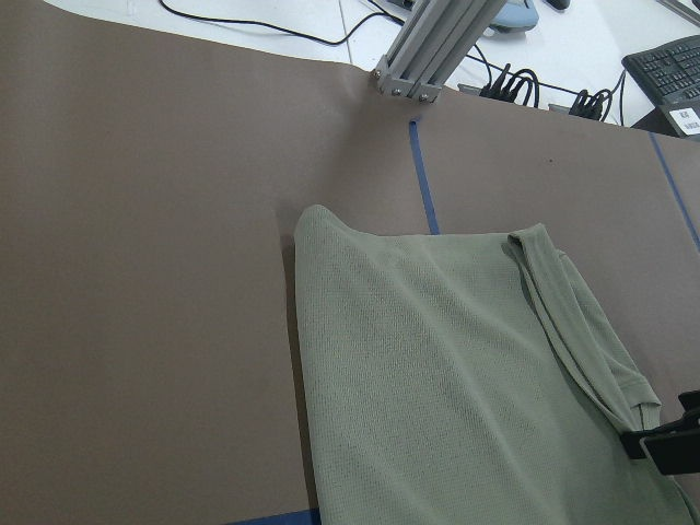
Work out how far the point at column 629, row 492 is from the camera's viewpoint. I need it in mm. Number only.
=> 430
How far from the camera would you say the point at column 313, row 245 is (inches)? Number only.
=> 15.9
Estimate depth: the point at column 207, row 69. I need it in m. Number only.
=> 0.449
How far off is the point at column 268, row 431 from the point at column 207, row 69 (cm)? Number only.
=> 31.3
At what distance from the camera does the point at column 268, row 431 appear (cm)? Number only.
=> 34.0
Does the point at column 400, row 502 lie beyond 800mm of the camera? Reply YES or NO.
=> NO.
